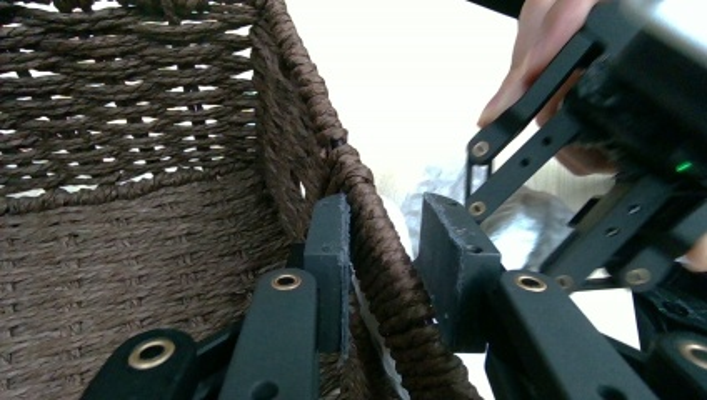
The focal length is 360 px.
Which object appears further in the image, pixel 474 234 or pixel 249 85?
pixel 249 85

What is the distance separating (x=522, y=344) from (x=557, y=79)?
99 mm

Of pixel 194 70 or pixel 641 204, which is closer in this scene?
pixel 641 204

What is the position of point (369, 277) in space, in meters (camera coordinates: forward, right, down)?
(0.096, 0.004, 0.020)

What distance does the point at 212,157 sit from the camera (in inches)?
8.67

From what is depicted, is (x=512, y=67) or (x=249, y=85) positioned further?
(x=249, y=85)

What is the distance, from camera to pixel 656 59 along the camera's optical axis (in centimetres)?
9.6

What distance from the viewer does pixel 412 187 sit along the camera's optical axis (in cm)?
25.7

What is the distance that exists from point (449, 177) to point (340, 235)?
0.20 m

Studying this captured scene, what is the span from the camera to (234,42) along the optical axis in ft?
0.57

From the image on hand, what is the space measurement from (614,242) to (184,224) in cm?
20.4

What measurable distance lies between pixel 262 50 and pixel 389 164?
0.13 m

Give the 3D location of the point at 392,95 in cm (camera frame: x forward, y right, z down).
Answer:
(30.2, 3.3, -8.7)

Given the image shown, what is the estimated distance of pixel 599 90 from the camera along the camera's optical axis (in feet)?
0.36

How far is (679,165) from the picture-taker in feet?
0.35

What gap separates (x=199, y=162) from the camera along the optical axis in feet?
0.72

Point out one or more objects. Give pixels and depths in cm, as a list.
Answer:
- wall (367, 250): 9.4 cm

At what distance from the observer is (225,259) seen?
0.20m
